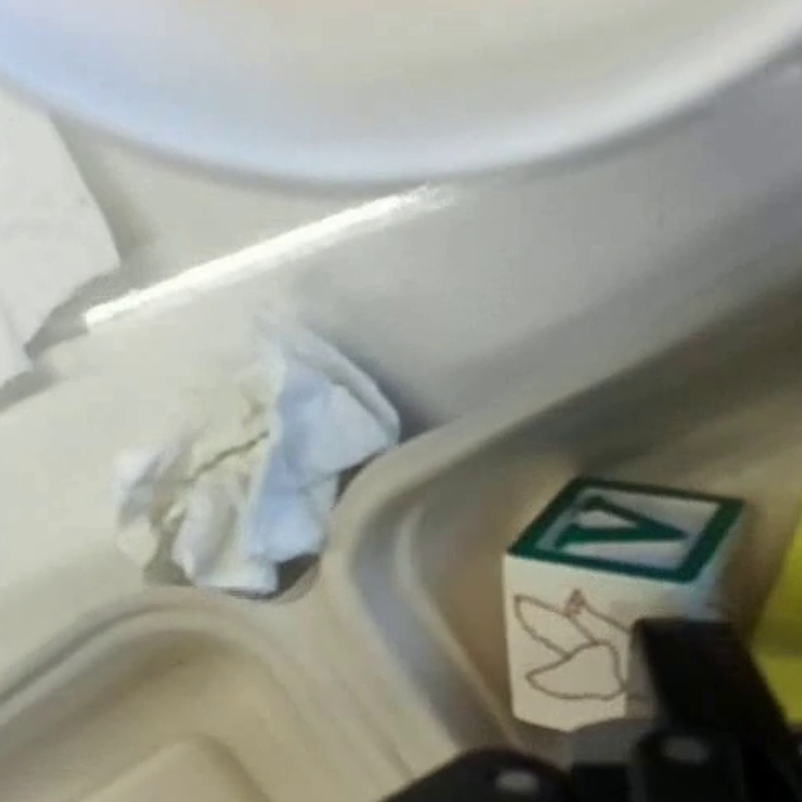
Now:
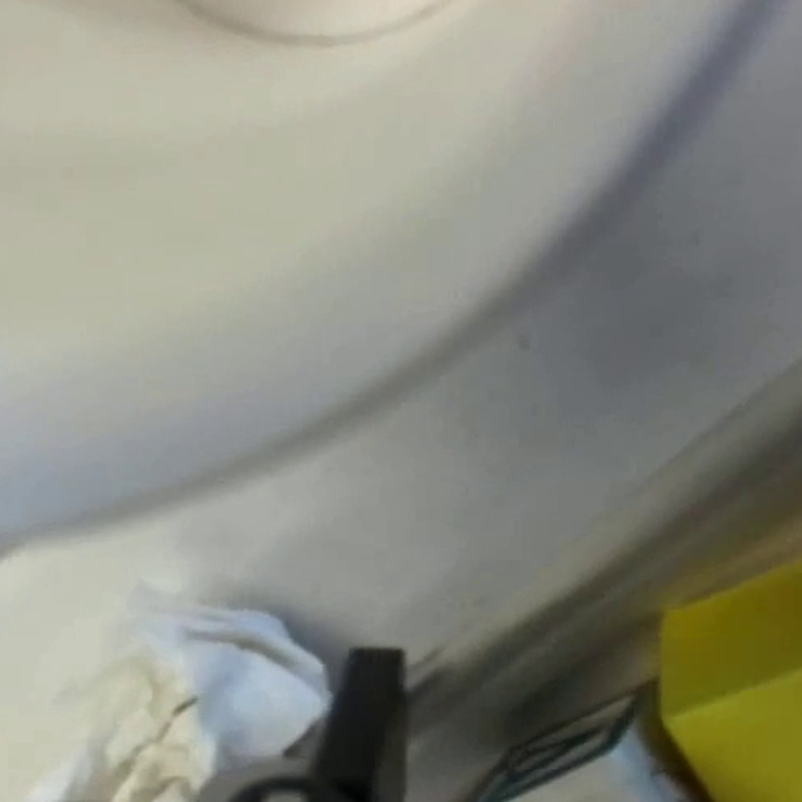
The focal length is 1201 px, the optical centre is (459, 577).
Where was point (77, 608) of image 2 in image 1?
[203, 363]
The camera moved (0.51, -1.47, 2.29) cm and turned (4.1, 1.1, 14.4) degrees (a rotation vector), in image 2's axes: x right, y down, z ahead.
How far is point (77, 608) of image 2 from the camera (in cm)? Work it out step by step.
In image 1: (203, 363)
Lens distortion: small
Without the rotation = (203, 363) rotated by (-4.1, -1.1, -14.4) degrees = (147, 522)
Parallax in y = 522 − 608 = -86 px
Pixels from centre = 522 − 577 = -55 px
Depth = (focal length × move down − pixels from centre × move ahead) ÷ parallax = (1201 × (-1.47) − (-55) × 2.29) ÷ (-86) = (-1765.47 − (-125.95)) ÷ (-86) = -1639.52 ÷ (-86) = 19.1 cm
